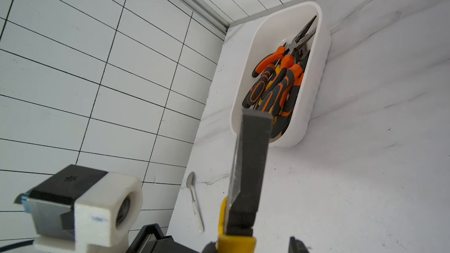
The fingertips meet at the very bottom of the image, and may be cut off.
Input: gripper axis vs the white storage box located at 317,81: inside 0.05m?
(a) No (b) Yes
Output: a
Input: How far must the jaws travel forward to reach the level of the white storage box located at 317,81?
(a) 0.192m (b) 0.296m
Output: b
